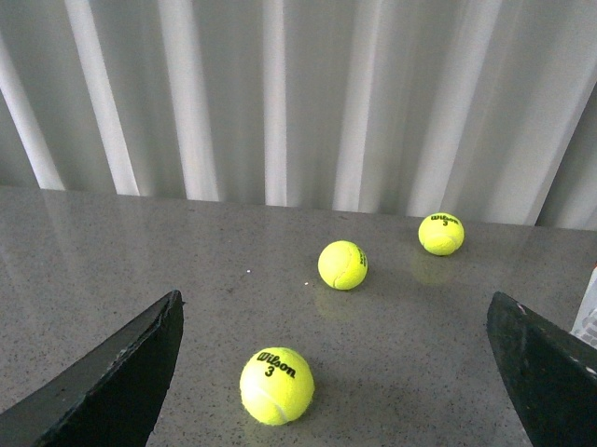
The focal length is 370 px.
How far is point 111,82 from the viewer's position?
0.603 m

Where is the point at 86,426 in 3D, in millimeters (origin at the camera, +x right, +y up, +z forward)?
(-36, -33, 62)

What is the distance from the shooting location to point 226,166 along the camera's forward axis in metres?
0.704

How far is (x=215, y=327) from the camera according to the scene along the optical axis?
450 mm

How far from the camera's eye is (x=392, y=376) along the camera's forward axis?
400mm

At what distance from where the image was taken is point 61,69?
63.0cm

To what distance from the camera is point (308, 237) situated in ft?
2.078

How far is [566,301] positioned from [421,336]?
0.244 meters

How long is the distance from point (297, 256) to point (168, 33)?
0.399 metres

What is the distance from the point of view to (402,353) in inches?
16.87

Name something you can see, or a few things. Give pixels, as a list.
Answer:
- can (590, 312)

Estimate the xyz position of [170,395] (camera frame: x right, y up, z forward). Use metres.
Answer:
(-0.128, -0.167, 0.369)

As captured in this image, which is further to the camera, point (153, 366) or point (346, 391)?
point (346, 391)

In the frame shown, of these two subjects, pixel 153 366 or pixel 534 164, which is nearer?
pixel 153 366

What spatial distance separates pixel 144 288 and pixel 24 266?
0.188 meters

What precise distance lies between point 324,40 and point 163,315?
0.581 meters

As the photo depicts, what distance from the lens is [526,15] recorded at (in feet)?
1.741
